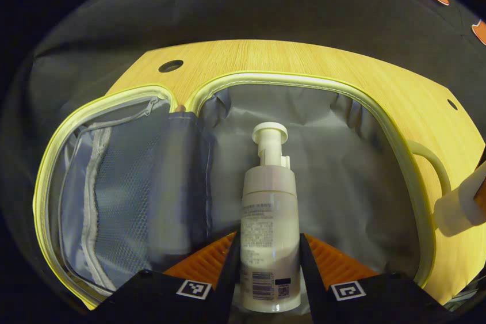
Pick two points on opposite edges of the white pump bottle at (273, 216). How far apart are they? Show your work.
Physical size: about 4.3 cm
Opposite edges: (241, 217), (298, 216)
Size in the image = sqrt((298 - 241)^2 + (217 - 216)^2) = 57 px
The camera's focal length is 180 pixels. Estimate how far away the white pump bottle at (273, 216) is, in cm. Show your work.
Depth = focal length * physical size / size in the image = 180 * 4.3 / 57 = 13.6 cm
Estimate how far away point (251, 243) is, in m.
0.118
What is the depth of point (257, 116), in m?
0.218
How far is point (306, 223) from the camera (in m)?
0.173
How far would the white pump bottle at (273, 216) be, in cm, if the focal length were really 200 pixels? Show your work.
Depth = focal length * physical size / size in the image = 200 * 4.3 / 57 = 15.1 cm
